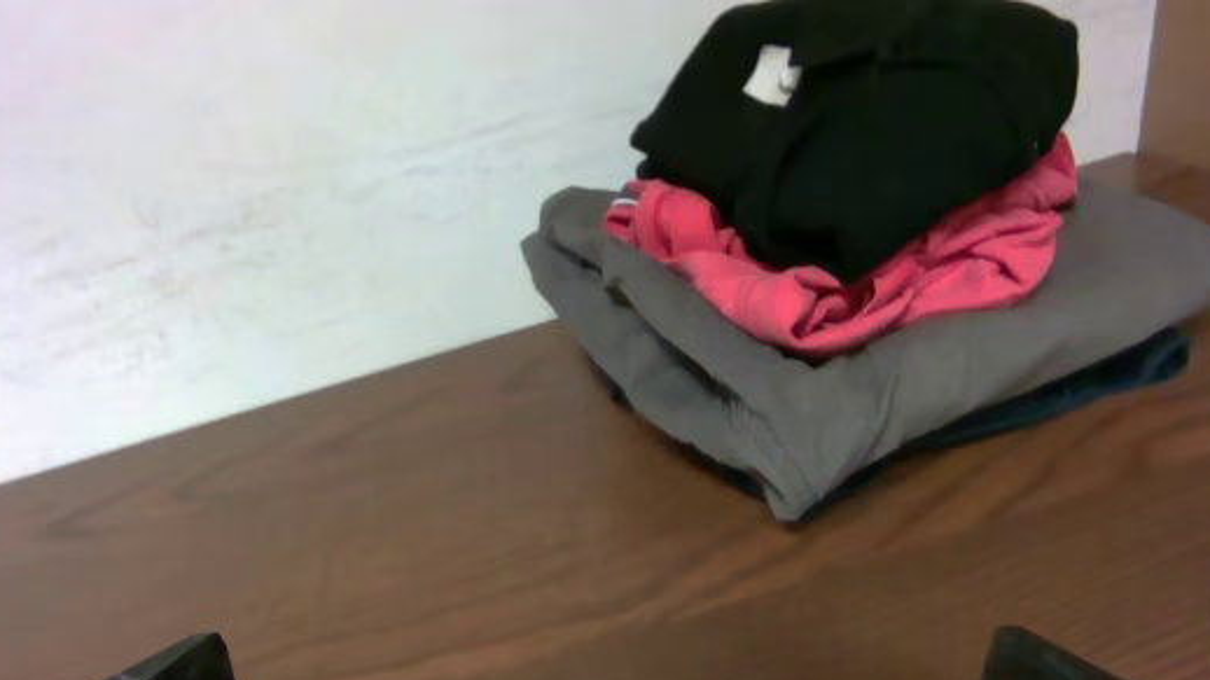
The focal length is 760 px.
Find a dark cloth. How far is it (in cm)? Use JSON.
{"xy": [921, 118], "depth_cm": 32.3}
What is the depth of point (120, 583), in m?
0.45
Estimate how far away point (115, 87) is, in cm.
49.1
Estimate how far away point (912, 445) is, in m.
0.38
